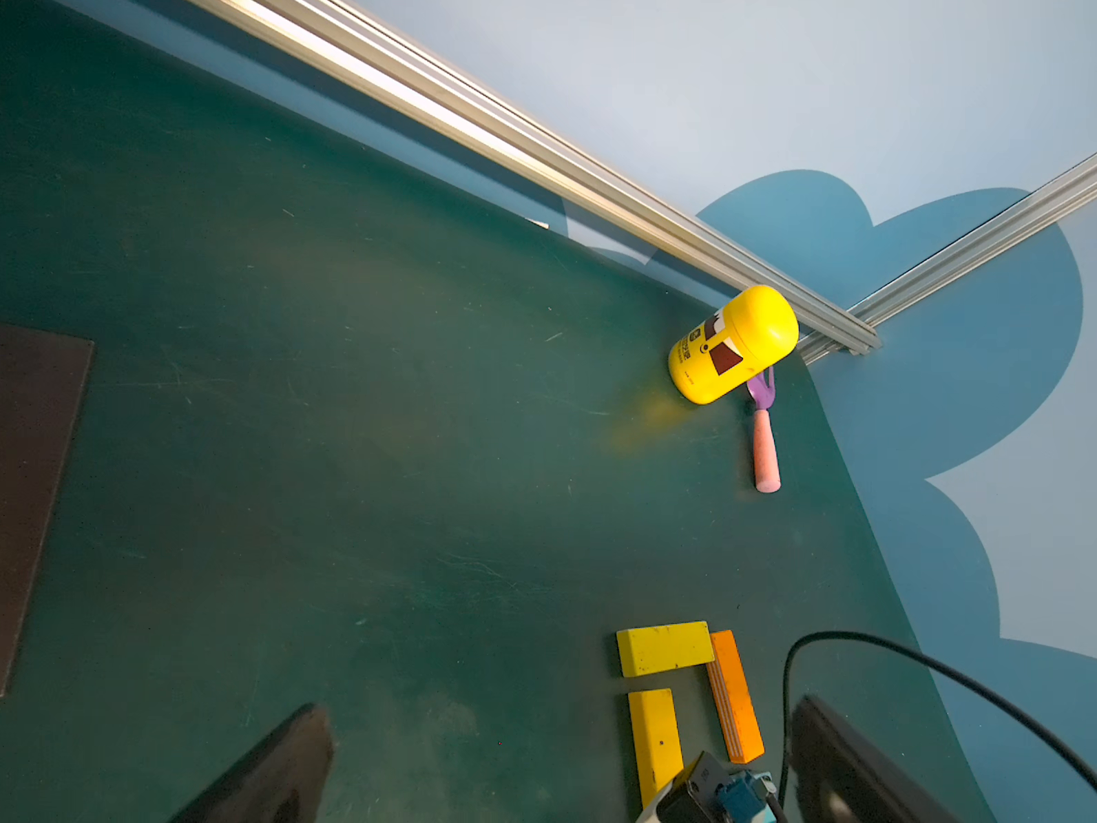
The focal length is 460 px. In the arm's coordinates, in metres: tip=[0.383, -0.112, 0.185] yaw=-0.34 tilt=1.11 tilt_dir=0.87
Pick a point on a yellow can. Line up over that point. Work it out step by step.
Yellow can: pixel (744, 336)
Where the gripper would land: (348, 714)
Gap right in the picture ≈ 0.260 m
Gap up in the picture ≈ 0.279 m
Picture right, in the arm's axes = (cos(yaw), sin(yaw)) = (cos(-0.34), sin(-0.34)) = (0.943, -0.333)
Picture up, in the arm's axes = (-sin(yaw), cos(yaw)) = (0.333, 0.943)
Move = gap right × picture right + gap up × picture up = 0.260 × (0.943, -0.333) + 0.279 × (0.333, 0.943) = (0.338, 0.177) m
New position = tip + move = (0.383, -0.112) + (0.338, 0.177) = (0.721, 0.065) m
Length of the move = √(0.338² + 0.177²) = 0.382 m
Lined up to begin with (within 0.02 m)? 0.382 ≥ 0.02, so no
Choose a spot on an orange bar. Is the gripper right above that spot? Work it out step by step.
Orange bar: pixel (740, 726)
Where the gripper would land: (348, 714)
Gap right in the picture ≈ 0.278 m
Gap up in the picture ≈ -0.007 m
Picture right, in the arm's axes = (cos(yaw), sin(yaw)) = (cos(-0.34), sin(-0.34)) = (0.943, -0.333)
Picture up, in the arm's axes = (-sin(yaw), cos(yaw)) = (0.333, 0.943)
Move = gap right × picture right + gap up × picture up = 0.278 × (0.943, -0.333) + (-0.007) × (0.333, 0.943) = (0.260, -0.099) m
New position = tip + move = (0.383, -0.112) + (0.260, -0.099) = (0.643, -0.211) m
Length of the move = √(0.260² + (-0.099)²) = 0.278 m
Lined up (within 0.02 m)? 0.278 ≥ 0.02, so no
